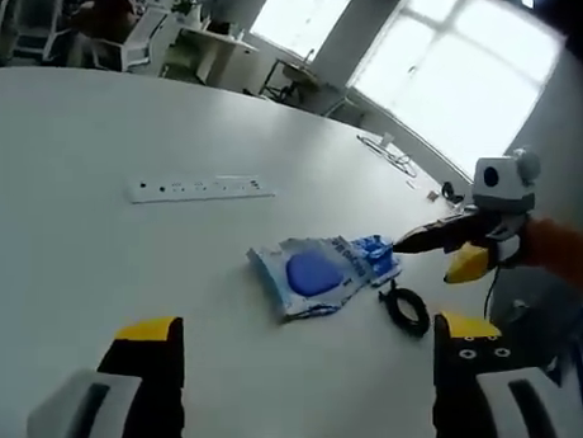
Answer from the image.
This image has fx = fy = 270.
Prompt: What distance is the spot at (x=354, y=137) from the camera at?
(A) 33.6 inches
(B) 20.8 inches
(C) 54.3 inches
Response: (C) 54.3 inches

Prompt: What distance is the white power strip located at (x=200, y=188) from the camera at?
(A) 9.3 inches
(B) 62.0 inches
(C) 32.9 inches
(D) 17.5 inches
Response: (D) 17.5 inches

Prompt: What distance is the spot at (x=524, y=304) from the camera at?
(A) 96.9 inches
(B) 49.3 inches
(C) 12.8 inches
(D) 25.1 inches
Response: (B) 49.3 inches

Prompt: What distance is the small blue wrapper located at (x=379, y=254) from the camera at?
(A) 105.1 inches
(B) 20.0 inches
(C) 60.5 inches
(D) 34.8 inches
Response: (B) 20.0 inches

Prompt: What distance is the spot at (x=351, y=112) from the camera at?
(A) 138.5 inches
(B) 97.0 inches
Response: (B) 97.0 inches

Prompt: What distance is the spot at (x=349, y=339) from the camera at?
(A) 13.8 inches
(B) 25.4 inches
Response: (A) 13.8 inches

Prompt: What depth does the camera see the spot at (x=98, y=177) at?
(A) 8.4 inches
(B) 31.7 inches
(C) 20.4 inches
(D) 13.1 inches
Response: (D) 13.1 inches

